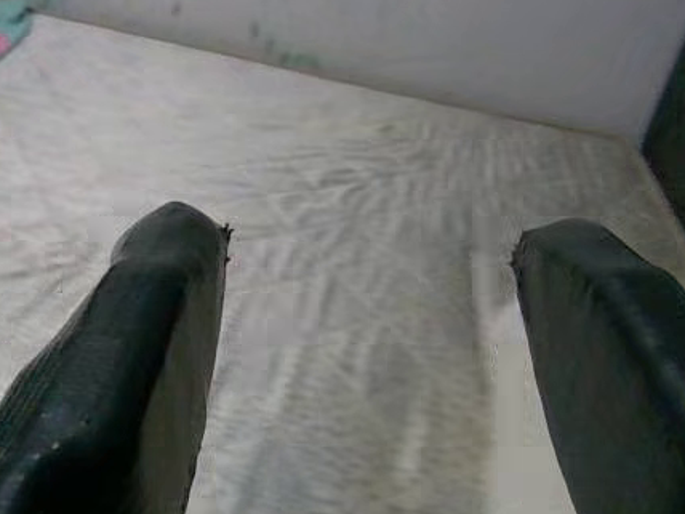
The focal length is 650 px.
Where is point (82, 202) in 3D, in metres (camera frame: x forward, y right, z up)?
(0.859, -0.349, 0.073)

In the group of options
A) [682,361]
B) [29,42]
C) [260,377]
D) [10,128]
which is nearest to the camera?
[682,361]

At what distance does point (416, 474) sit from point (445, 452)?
1.64 inches

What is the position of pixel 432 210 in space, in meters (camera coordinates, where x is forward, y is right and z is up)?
(0.990, 0.135, 0.071)

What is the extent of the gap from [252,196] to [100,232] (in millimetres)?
225

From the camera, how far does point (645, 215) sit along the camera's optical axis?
1.081 metres

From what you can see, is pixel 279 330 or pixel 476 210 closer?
pixel 279 330

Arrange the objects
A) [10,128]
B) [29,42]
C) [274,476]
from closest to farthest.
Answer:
[274,476]
[10,128]
[29,42]

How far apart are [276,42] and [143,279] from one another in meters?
1.429

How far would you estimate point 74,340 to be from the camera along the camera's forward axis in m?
0.064

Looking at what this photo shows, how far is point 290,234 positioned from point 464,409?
0.330 meters

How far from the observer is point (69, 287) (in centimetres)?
72.0

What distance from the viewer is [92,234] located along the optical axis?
0.803m

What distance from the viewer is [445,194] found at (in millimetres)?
1039

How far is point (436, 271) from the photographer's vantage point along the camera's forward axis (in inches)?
34.03

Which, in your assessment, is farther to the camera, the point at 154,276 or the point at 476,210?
the point at 476,210

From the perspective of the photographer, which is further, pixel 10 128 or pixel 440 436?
pixel 10 128

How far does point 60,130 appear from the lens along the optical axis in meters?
1.013

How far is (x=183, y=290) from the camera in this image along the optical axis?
0.072 metres

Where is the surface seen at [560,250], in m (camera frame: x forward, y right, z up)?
(0.091, 0.030, 0.001)

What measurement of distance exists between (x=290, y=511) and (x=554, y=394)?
503 mm

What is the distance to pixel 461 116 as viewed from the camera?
4.306 feet

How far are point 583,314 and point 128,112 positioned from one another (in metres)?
1.126
